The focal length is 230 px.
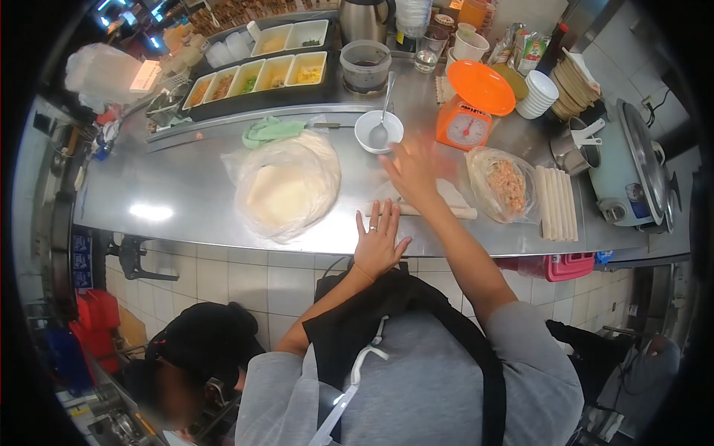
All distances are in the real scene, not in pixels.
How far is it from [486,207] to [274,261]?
1225mm

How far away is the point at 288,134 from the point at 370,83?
23.8cm

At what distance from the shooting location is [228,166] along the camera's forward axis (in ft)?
1.56

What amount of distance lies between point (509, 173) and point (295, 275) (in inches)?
48.67

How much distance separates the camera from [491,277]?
29.9cm

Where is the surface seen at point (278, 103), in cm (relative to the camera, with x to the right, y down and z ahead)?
(-21.7, -31.8, 51.8)

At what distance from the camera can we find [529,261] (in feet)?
2.83

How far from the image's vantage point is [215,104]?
49.8cm

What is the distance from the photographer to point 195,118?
53.4cm

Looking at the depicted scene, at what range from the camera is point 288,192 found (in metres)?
0.49

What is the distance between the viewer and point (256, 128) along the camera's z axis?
1.619 feet

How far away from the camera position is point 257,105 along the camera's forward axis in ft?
1.69

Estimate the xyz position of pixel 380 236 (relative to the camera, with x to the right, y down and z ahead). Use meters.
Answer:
(0.038, 0.025, 0.452)

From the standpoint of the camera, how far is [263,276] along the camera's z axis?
1339 mm

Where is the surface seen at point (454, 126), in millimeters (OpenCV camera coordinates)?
(216, -222, 459)
